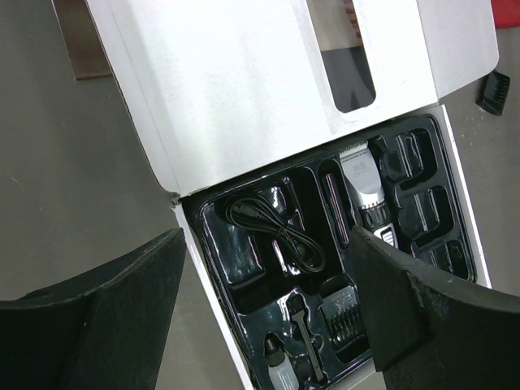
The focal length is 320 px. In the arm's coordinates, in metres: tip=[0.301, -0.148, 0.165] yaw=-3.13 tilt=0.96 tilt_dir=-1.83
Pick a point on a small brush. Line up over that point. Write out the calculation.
Small brush: pixel (295, 304)
Where the gripper would land: (210, 223)
Error right in the picture ≈ 0.064 m
Error up in the picture ≈ -0.067 m
Picture right, in the arm's axes = (cos(yaw), sin(yaw)) = (cos(-3.13), sin(-3.13)) = (-1.000, -0.012)
Picture up, in the arm's axes = (-sin(yaw), cos(yaw)) = (0.012, -1.000)
Move = error right × picture right + error up × picture up = 0.064 × (-1.000, -0.012) + (-0.067) × (0.012, -1.000) = (-0.065, 0.066) m
Goal = tip + move = (0.301, -0.148) + (-0.065, 0.066) = (0.236, -0.082) m
Length of the move = √((-0.065)² + 0.066²) = 0.093 m
Lined up already (within 0.02 m)? 0.093 ≥ 0.02, so no
